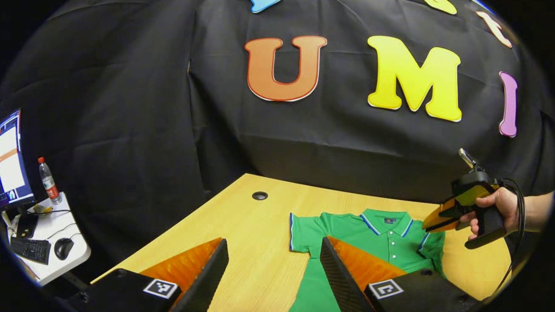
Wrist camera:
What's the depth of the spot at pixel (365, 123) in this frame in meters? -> Looks like 0.534 m.
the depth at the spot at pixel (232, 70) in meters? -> The camera is 0.632 m from the spot at pixel (232, 70).
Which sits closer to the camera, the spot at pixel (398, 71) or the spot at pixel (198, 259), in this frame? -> The spot at pixel (198, 259).
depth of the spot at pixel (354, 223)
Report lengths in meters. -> 0.448 m or so.
